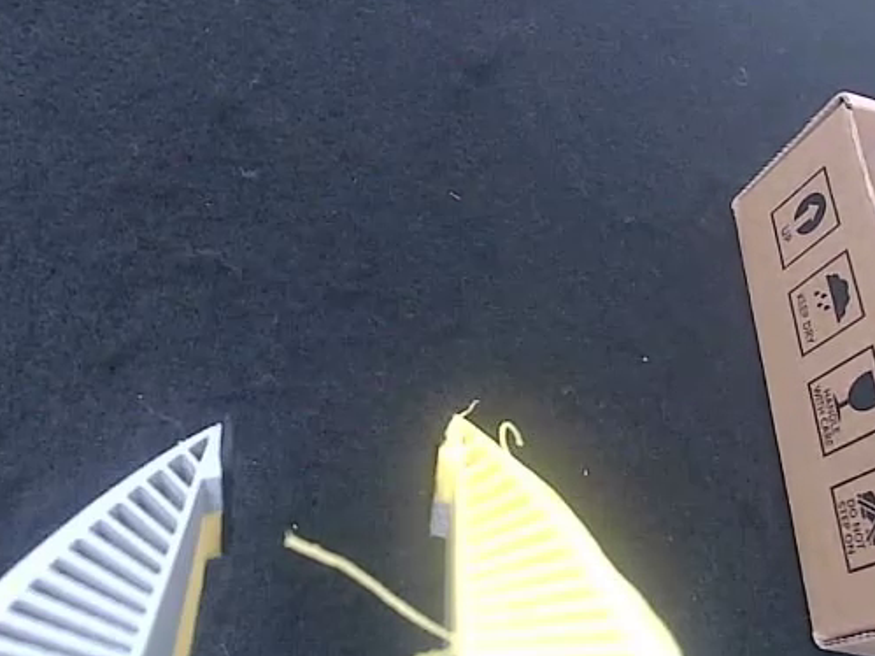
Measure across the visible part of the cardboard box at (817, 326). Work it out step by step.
Actual size ≈ 15.3 cm
Endpoints: (817, 114), (817, 642)
Apparent size = 642 − 114 = 528 px
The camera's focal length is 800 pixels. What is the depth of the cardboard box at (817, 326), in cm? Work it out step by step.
Distance from the camera = focal length × actual size ÷ apparent size = 800 × 15.3 ÷ 528 = 23.2 cm
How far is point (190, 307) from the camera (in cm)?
21.5
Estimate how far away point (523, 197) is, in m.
0.26
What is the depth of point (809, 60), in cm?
33.8
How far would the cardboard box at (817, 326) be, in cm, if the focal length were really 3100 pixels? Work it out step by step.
Distance from the camera = focal length × actual size ÷ apparent size = 3100 × 15.3 ÷ 528 = 89.8 cm
